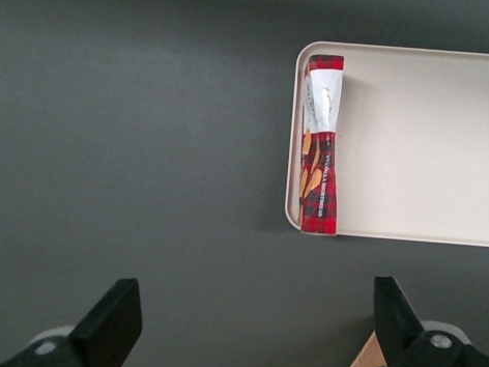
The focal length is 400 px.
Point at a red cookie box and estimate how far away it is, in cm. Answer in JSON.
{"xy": [321, 148], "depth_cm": 47.0}
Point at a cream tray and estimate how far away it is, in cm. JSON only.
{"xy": [447, 148], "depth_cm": 56.1}
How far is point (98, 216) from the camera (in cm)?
58.0
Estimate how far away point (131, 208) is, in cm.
57.9
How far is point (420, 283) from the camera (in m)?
0.56
